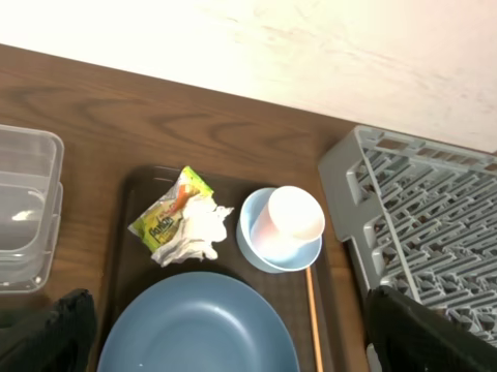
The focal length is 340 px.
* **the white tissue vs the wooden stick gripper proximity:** white tissue
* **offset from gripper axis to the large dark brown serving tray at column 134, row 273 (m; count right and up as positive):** -0.110, -0.189
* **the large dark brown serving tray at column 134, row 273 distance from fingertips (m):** 0.319
